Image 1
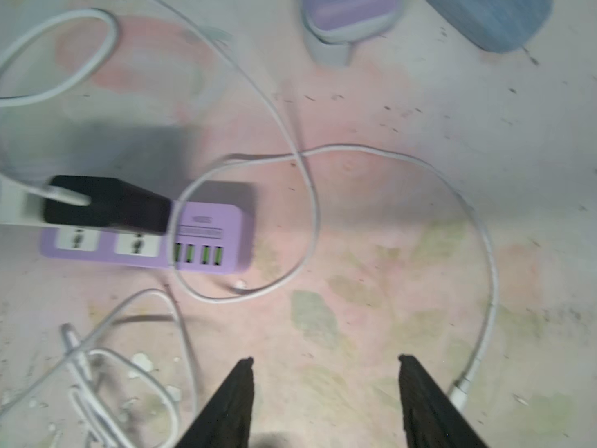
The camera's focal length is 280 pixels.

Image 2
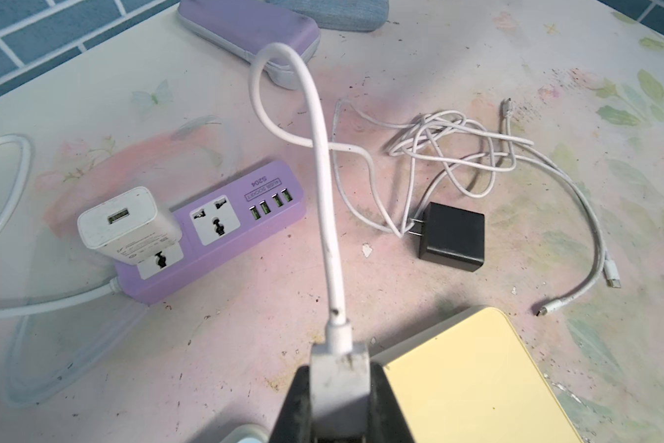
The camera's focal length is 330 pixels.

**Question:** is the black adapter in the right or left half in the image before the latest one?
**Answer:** Left.

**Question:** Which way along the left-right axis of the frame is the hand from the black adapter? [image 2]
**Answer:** Left.

